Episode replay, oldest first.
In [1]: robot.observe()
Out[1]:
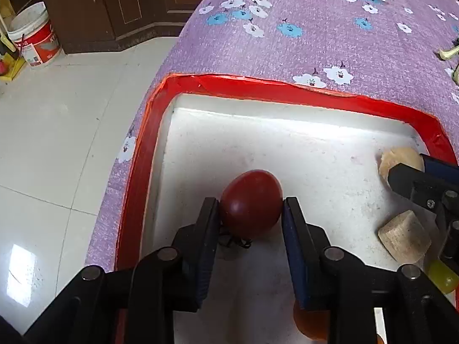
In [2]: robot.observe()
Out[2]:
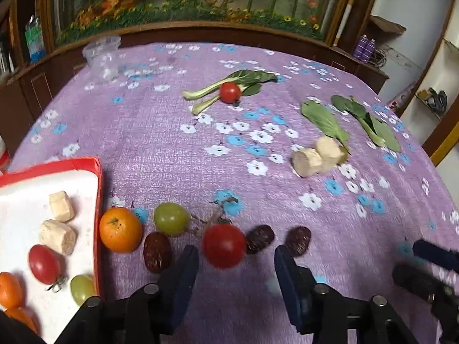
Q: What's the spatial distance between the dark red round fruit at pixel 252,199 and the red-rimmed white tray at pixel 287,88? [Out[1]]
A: 72 millimetres
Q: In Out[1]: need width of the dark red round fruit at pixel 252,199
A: 28 millimetres
